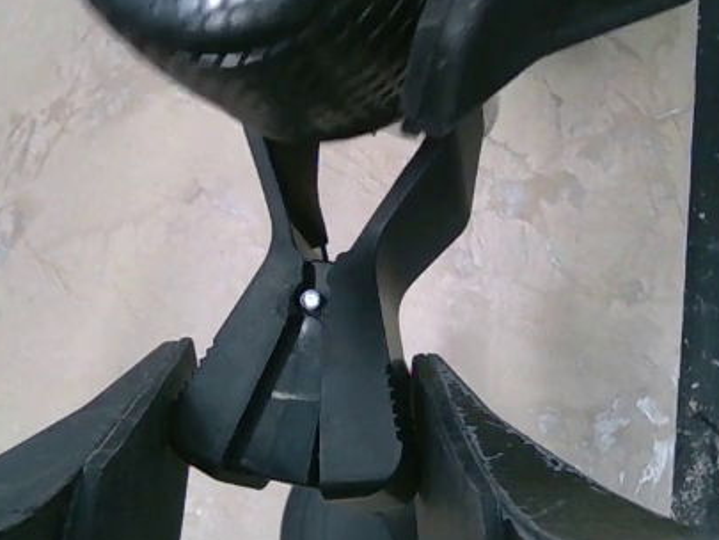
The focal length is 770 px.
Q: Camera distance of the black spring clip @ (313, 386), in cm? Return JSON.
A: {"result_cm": 12.6}
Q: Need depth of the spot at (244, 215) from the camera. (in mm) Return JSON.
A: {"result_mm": 412}
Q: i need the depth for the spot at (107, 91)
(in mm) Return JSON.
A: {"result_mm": 467}
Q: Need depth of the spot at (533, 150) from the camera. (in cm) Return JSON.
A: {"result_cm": 41.0}
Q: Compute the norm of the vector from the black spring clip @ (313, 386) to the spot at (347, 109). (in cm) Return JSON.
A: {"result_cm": 5.2}
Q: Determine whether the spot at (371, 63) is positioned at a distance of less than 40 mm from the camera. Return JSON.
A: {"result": false}
